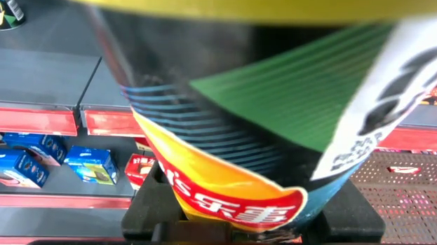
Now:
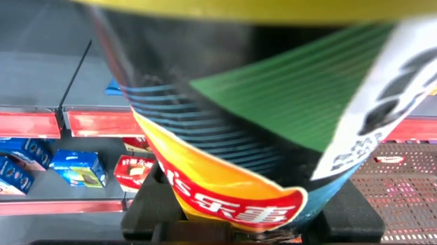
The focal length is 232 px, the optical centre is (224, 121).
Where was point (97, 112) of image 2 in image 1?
[113, 112]
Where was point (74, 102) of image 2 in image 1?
[92, 102]
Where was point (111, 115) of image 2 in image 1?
[126, 115]
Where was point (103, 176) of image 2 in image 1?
[114, 173]
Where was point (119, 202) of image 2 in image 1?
[128, 200]
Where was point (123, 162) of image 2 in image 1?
[134, 160]
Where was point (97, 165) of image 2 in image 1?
[109, 163]
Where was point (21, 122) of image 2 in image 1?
[41, 119]
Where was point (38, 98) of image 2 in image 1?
[58, 96]
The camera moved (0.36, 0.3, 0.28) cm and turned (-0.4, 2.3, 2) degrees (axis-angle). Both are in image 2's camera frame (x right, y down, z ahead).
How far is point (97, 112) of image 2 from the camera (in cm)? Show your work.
In image 1: (113, 112)
Lens distortion: small
Without the rotation = (113, 112) rotated by (0.4, -2.3, -2) degrees = (101, 114)
Shift in x = 101 - 97 = 4 px, too small to triangulate
Estimated depth ≈ 31.1 cm
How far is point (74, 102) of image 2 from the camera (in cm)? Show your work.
In image 1: (92, 102)
Lens distortion: small
Without the rotation = (92, 102) rotated by (0.4, -2.3, -2) degrees = (79, 105)
Shift in x = 79 - 74 = 5 px, too small to triangulate
Estimated depth ≈ 31.6 cm
